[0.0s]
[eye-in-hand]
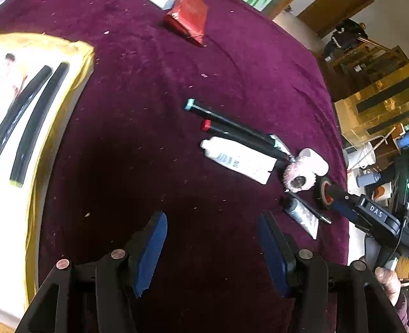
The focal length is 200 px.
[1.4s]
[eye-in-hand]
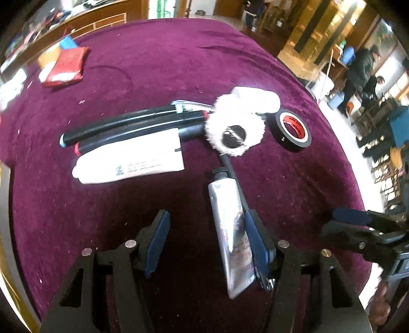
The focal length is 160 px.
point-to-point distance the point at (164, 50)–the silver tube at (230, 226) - 32.3 centimeters
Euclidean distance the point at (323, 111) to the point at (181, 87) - 243.7 centimeters
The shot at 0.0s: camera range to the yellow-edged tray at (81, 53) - 14.8 centimeters
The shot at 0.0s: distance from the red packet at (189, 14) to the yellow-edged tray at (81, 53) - 20.4 centimeters
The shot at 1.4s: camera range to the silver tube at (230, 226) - 11.7 centimeters
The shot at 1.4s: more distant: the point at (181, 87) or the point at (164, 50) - The point at (164, 50)
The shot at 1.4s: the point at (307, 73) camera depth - 140.2 centimeters
